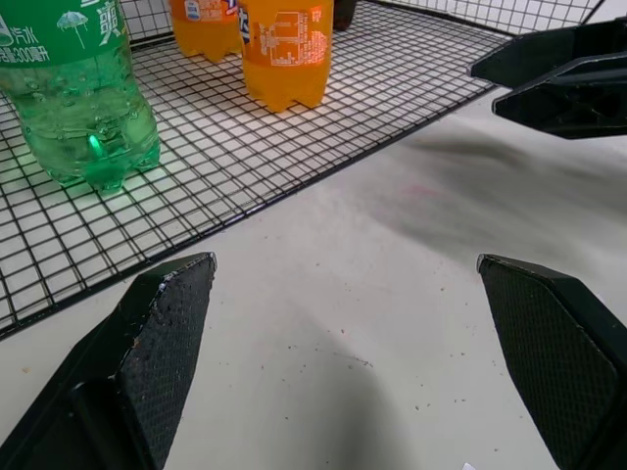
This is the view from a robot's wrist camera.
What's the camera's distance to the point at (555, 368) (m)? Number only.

0.071

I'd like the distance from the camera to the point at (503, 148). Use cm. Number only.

25.0

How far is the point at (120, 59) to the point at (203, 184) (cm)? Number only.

7.2

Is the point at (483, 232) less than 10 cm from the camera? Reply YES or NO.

NO

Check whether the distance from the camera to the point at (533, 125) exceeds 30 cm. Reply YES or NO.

NO

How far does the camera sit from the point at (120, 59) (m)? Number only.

0.180

